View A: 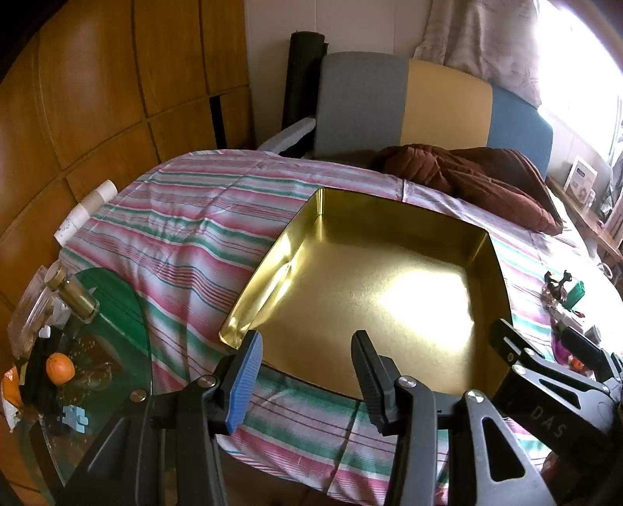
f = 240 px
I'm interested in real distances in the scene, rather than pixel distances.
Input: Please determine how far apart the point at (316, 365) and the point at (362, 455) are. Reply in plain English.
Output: The estimated distance from the point at (362, 455) to the point at (316, 365) is 4.0 inches.
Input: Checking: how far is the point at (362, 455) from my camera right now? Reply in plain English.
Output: In this image, the depth of the point at (362, 455) is roughly 6.4 inches.
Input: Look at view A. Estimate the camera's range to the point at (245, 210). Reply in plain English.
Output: The point at (245, 210) appears at a camera distance of 16.3 inches.
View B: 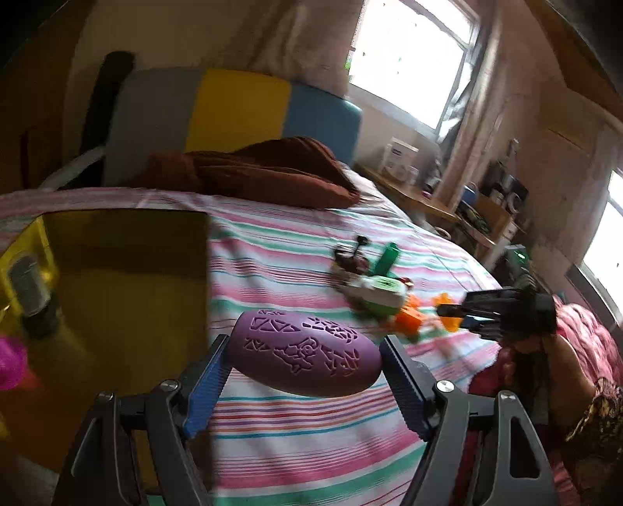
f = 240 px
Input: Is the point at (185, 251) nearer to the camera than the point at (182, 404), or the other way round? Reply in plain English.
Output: Of the point at (182, 404) and the point at (185, 251), the camera is closer to the point at (182, 404).
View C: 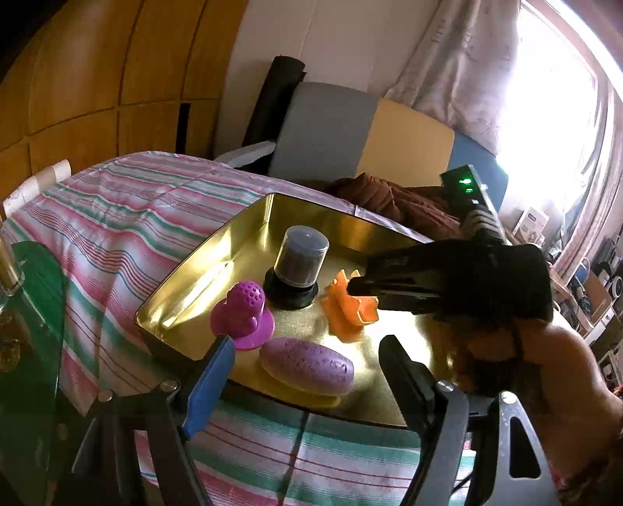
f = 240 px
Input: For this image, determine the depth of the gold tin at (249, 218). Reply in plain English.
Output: The gold tin at (249, 218) sits 11.6 inches from the camera.
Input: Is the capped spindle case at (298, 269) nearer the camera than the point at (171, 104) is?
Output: Yes
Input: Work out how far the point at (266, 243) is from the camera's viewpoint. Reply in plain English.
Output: The distance from the camera to the point at (266, 243) is 12.8 inches.
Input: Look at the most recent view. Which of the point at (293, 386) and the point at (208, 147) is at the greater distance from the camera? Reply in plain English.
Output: Comparing the point at (293, 386) with the point at (208, 147), the object at greater depth is the point at (208, 147).
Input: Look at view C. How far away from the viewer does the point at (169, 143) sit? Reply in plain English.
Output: Along the camera's viewing axis, the point at (169, 143) is 35.2 inches out.
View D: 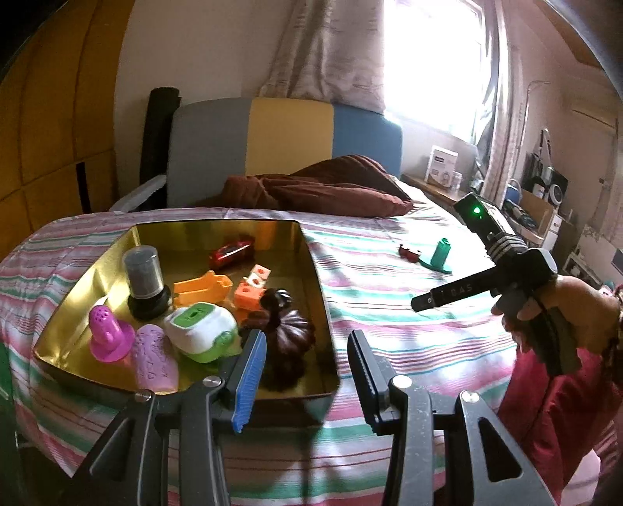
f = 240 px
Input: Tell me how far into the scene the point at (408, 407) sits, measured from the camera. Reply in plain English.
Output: Along the camera's viewing axis, the point at (408, 407) is 2.4 inches out.
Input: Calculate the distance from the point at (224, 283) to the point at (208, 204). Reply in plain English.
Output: The 3D distance between the point at (224, 283) and the point at (208, 204) comes to 34.1 inches.
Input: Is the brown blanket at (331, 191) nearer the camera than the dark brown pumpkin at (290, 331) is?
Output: No
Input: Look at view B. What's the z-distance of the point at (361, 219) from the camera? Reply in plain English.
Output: The distance between the camera and the point at (361, 219) comes out to 22.9 inches.
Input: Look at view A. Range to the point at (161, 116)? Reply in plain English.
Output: Looking through the camera, the point at (161, 116) is about 26.4 inches away.
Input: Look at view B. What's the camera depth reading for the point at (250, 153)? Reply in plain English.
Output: The point at (250, 153) is at a depth of 25.4 inches.
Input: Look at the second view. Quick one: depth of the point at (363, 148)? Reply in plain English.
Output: The camera sees the point at (363, 148) at a depth of 52.4 inches.
